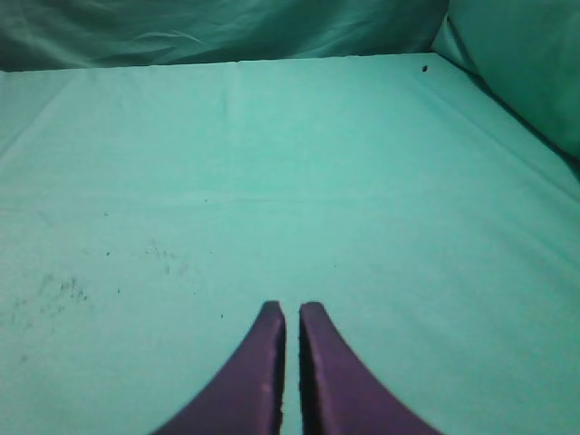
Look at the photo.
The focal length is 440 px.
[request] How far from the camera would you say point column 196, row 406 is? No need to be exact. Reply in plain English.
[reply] That's 7 centimeters.
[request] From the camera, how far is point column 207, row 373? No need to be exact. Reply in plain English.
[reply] It's about 26 centimeters away.
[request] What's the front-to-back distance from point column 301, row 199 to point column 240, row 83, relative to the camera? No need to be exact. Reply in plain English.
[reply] It's 21 centimeters farther away.
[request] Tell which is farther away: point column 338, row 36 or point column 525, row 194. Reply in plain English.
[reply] Farther: point column 338, row 36
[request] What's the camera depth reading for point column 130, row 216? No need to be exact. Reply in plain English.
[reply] Depth: 39 centimeters.
